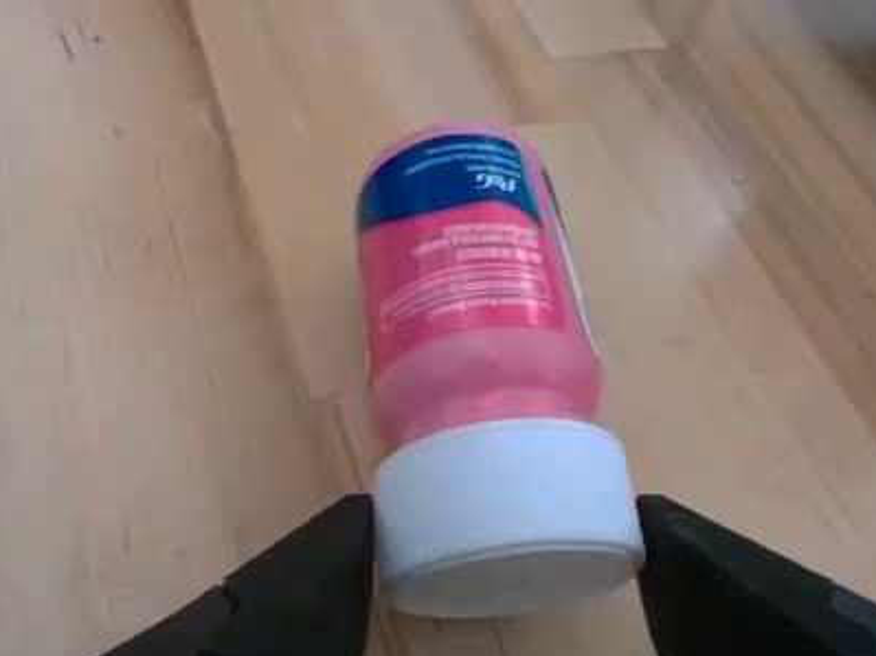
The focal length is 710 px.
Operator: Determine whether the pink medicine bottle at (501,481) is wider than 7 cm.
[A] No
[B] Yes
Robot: [A]
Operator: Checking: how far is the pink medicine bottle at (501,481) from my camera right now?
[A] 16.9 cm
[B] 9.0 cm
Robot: [B]
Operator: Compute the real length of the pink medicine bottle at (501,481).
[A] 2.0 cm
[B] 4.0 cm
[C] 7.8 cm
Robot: [C]
